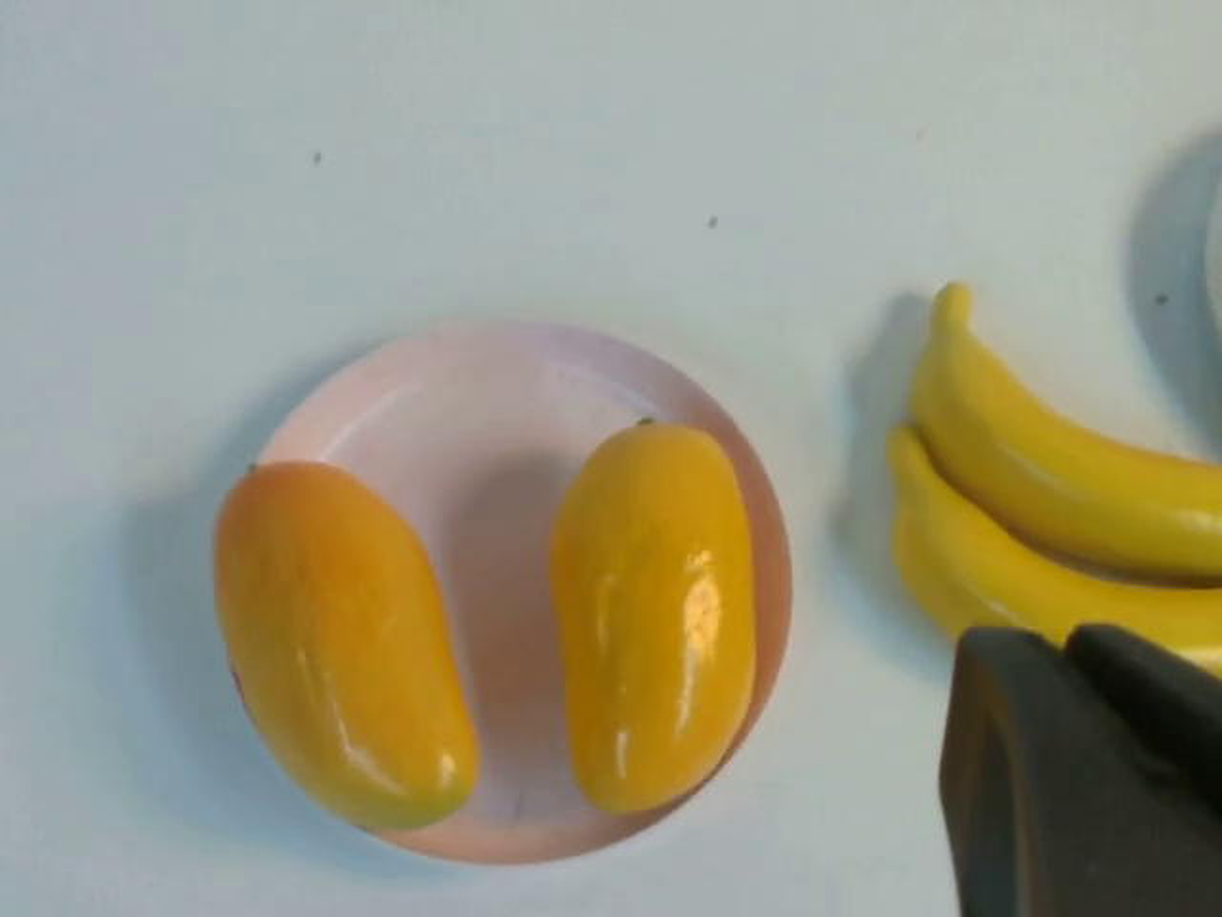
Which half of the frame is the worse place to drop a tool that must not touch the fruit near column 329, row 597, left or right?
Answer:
left
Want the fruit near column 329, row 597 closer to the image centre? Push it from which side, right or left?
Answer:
left
